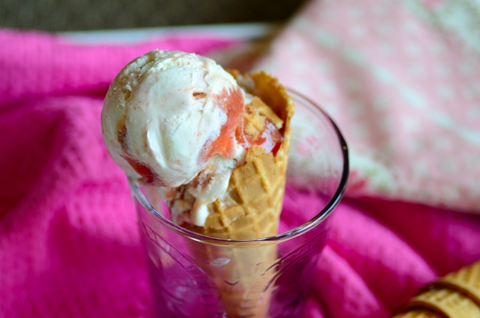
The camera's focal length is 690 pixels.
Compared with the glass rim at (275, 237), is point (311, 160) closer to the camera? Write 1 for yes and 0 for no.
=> 0
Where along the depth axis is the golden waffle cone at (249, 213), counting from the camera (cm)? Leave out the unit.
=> 27.5
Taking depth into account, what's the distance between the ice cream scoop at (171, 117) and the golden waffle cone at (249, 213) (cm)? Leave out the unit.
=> 5.7
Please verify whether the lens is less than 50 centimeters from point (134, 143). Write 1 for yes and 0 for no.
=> 1
